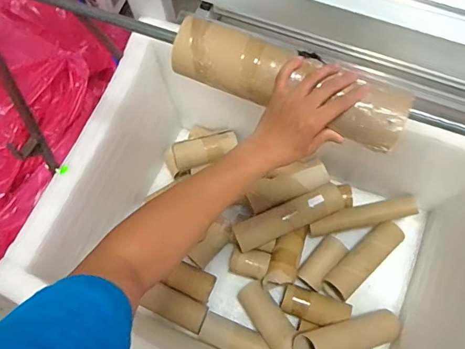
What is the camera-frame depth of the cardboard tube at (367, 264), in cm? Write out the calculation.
Edge pixels: (397, 224), (329, 295)
Real size across the line of sight ≈ 27.5 cm
Size in pixels = √((397 − 329)² + (295 − 224)²) = 98 px
Focal length ≈ 410 px
Depth = focal length × real size / size in pixels = 410 × 27.5 / 98 = 115.1 cm
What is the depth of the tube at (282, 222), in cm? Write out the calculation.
Edge pixels: (236, 240), (341, 193)
Real size across the line of sight ≈ 32.5 cm
Size in pixels = √((341 − 236)² + (240 − 193)²) = 115 px
Depth = focal length × real size / size in pixels = 410 × 32.5 / 115 = 115.9 cm
